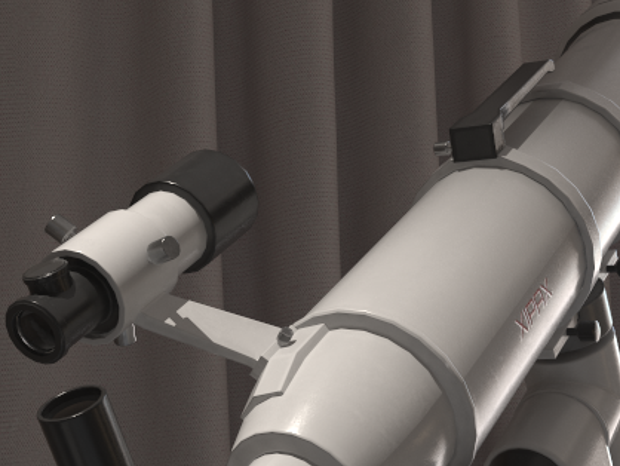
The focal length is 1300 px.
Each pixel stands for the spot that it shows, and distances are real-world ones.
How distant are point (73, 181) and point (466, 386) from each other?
83 cm

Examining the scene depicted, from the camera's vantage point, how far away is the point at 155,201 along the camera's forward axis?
22.4 inches

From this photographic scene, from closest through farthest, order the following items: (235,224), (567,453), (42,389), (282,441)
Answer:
(282,441)
(235,224)
(567,453)
(42,389)

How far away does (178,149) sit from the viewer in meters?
1.28

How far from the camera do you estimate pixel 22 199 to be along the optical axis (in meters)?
1.28

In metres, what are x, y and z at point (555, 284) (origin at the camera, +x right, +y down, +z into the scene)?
(0.12, 0.02, 0.63)

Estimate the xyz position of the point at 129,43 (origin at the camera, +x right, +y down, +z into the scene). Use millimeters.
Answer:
(-182, -192, 1347)

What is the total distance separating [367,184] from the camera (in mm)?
1373

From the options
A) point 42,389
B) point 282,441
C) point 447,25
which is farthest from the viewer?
point 447,25

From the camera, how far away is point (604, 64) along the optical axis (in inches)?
31.7

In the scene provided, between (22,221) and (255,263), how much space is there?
0.78ft

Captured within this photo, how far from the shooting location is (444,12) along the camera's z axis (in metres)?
1.47

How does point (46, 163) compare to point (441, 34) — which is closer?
point (46, 163)

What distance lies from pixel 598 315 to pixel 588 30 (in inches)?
9.6

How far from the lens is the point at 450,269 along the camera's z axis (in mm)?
581

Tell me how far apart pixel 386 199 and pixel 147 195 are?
778 mm

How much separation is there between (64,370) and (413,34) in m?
0.49

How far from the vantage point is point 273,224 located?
1322 millimetres

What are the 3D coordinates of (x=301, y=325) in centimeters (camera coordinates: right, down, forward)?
(0, 4, 56)

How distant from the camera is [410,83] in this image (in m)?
1.34

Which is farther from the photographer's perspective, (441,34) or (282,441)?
(441,34)

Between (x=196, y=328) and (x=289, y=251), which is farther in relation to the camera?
(x=289, y=251)

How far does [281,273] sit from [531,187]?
2.19 feet
